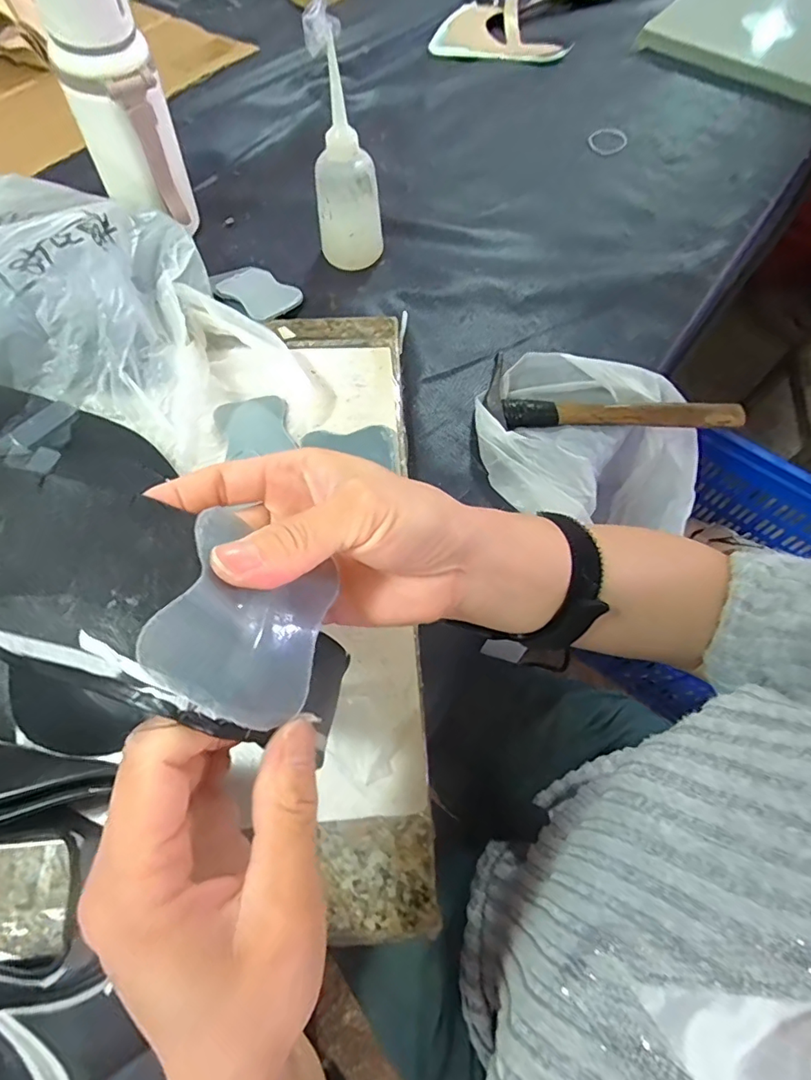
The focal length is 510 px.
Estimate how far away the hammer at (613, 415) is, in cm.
47.4
